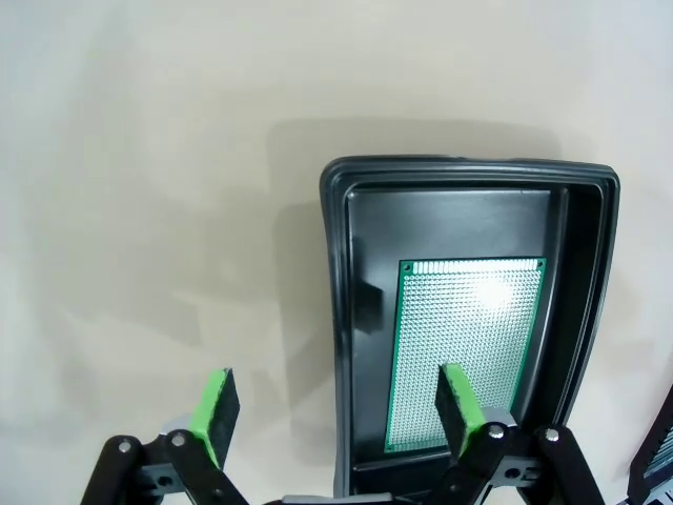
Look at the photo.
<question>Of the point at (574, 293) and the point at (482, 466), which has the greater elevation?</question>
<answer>The point at (482, 466).</answer>
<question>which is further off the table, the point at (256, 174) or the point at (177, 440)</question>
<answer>The point at (177, 440).</answer>
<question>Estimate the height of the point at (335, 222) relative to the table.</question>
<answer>3.1 cm.</answer>
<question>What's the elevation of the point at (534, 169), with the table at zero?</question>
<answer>2.9 cm.</answer>
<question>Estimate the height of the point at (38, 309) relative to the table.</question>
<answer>0.0 cm.</answer>
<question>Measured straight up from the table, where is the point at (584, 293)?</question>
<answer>2.4 cm.</answer>
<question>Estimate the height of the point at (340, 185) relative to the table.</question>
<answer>3.0 cm.</answer>
